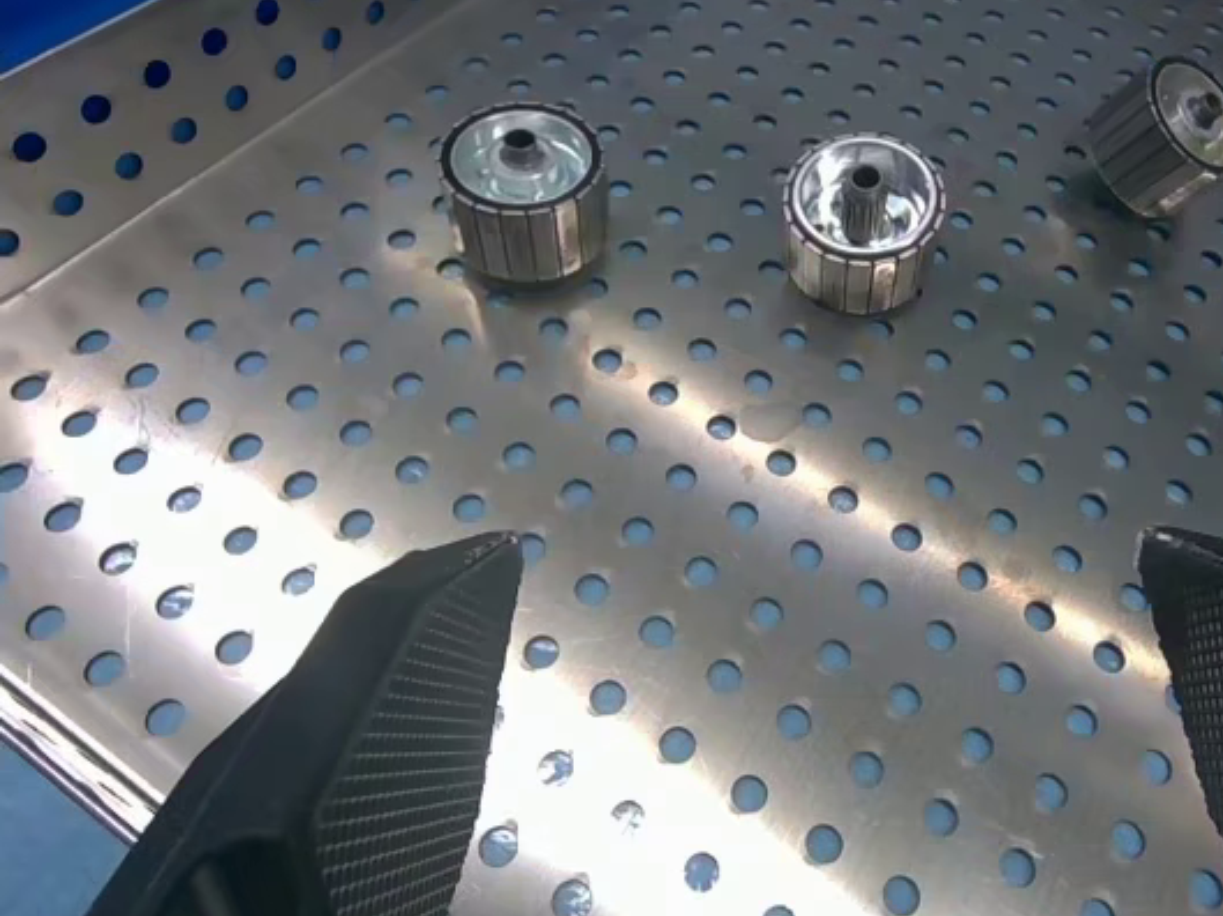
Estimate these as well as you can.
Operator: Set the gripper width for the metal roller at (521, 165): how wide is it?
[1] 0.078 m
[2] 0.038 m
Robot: 2
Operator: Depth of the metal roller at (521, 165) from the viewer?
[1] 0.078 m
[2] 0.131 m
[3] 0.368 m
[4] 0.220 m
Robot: 4
